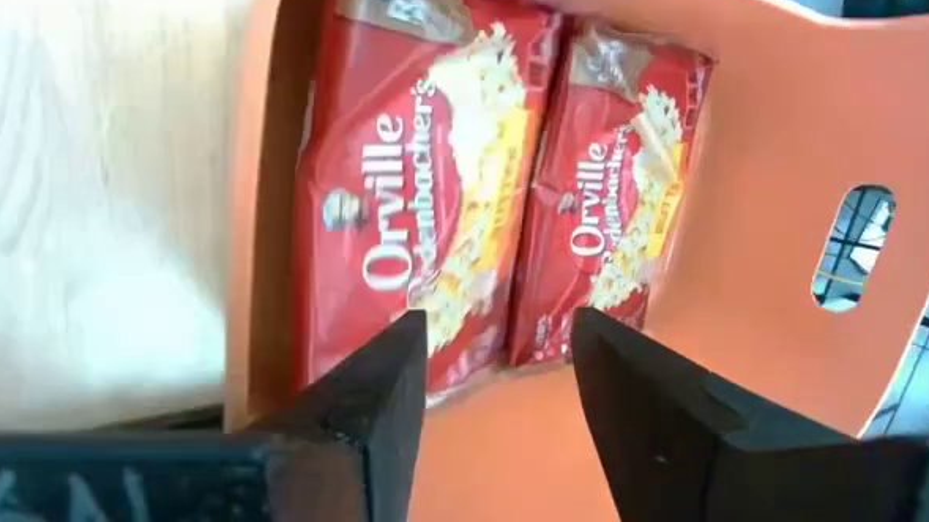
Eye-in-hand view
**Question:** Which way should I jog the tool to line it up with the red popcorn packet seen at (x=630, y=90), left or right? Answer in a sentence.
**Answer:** Compared with the jaws, the red popcorn packet seen at (x=630, y=90) is off to the right.

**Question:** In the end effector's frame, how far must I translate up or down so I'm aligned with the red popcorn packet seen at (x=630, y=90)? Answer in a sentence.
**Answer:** For the arm to point straight at the red popcorn packet seen at (x=630, y=90), its up/down shift in the end effector's frame is 4.0 cm up.

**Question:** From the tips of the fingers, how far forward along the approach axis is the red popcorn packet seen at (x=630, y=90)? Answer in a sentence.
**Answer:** In the gripper's forward direction, the gap from the tips to the red popcorn packet seen at (x=630, y=90) measures 13.2 cm.

